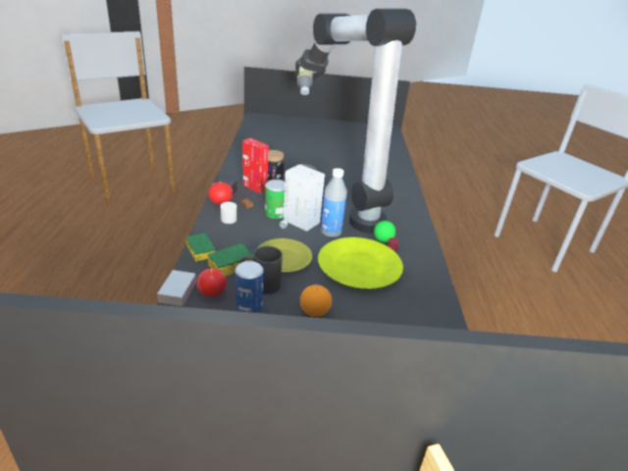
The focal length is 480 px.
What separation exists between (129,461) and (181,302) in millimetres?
566

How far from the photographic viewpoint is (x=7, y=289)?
2104mm

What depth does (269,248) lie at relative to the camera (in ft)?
4.121

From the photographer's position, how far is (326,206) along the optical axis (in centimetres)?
145.9

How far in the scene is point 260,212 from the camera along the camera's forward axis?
5.231ft

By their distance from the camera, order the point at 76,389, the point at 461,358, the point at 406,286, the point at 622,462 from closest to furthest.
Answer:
the point at 461,358 < the point at 76,389 < the point at 622,462 < the point at 406,286

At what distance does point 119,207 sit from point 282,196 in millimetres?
1598

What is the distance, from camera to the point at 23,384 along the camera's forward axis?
21.87 inches

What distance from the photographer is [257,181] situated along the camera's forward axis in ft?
5.524

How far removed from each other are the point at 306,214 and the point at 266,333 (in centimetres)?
100.6

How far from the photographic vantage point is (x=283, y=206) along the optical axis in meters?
1.546

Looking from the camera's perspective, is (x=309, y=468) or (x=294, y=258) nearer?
(x=309, y=468)

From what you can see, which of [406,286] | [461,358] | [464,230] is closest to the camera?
[461,358]

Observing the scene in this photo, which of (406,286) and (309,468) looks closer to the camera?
(309,468)

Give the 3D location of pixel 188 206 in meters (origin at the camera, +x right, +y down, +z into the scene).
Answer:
(-0.740, -0.171, 2.822)

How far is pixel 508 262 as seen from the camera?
8.504 ft

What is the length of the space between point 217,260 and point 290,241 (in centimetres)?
24.5

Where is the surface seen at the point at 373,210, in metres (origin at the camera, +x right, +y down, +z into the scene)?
(0.189, -0.080, 1.518)

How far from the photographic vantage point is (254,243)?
1.438 metres

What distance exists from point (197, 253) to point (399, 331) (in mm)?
924

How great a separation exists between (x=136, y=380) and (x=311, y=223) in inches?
40.12

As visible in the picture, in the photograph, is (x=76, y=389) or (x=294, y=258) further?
(x=294, y=258)

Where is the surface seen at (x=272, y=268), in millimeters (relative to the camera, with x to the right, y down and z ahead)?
(-105, 83, 1205)
